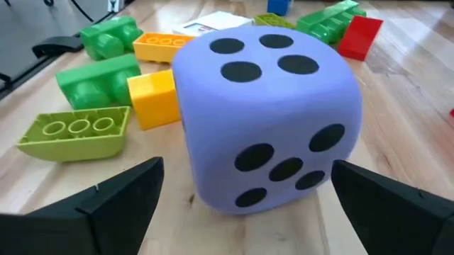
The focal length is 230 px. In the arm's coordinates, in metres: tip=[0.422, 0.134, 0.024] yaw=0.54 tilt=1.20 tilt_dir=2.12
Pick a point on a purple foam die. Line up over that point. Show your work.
Purple foam die: at (266, 112)
Going straight down, the gripper lands at: (250, 167)
Offset right in the image ≈ 0.004 m
Offset up in the image ≈ -0.006 m, ignoring height (the point only appears above the landing spot because of the viewpoint)
Image right, in the arm's axes = (cos(yaw), sin(yaw)) = (cos(0.54), sin(0.54)) = (0.858, 0.514)
Image up, in the arm's axes = (-sin(yaw), cos(yaw)) = (-0.514, 0.858)
Move = offset right × image right + offset up × image up = 0.004 × (0.858, 0.514) + (-0.006) × (-0.514, 0.858) = (0.007, -0.003) m
Target = tip + move = (0.422, 0.134) + (0.007, -0.003) = (0.429, 0.131) m
Length of the move = √(0.007² + (-0.003)²) = 0.008 m
Lined up already (within 0.02 m)? 0.008 < 0.02, so yes
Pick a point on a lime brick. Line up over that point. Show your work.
Lime brick: at (71, 131)
Going straight down, the gripper lands at: (250, 167)
Offset right in the image ≈ -0.115 m
Offset up in the image ≈ 0.042 m
Image right, in the arm's axes = (cos(yaw), sin(yaw)) = (cos(0.54), sin(0.54)) = (0.858, 0.514)
Image up, in the arm's axes = (-sin(yaw), cos(yaw)) = (-0.514, 0.858)
Move = offset right × image right + offset up × image up = -0.115 × (0.858, 0.514) + 0.042 × (-0.514, 0.858) = (-0.120, -0.023) m
Target = tip + move = (0.422, 0.134) + (-0.120, -0.023) = (0.302, 0.111) m
Length of the move = √((-0.120)² + (-0.023)²) = 0.122 m
Lined up already (within 0.02 m)? 0.122 ≥ 0.02, so no
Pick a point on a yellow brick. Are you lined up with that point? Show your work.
Yellow brick: at (153, 95)
Going straight down, the gripper lands at: (250, 167)
Offset right in the image ≈ -0.064 m
Offset up in the image ≈ 0.069 m
Image right, in the arm's axes = (cos(yaw), sin(yaw)) = (cos(0.54), sin(0.54)) = (0.858, 0.514)
Image up, in the arm's axes = (-sin(yaw), cos(yaw)) = (-0.514, 0.858)
Move = offset right × image right + offset up × image up = -0.064 × (0.858, 0.514) + 0.069 × (-0.514, 0.858) = (-0.090, 0.026) m
Target = tip + move = (0.422, 0.134) + (-0.090, 0.026) = (0.332, 0.160) m
Length of the move = √((-0.090)² + 0.026²) = 0.094 m
Lined up (within 0.02 m)? 0.094 ≥ 0.02, so no
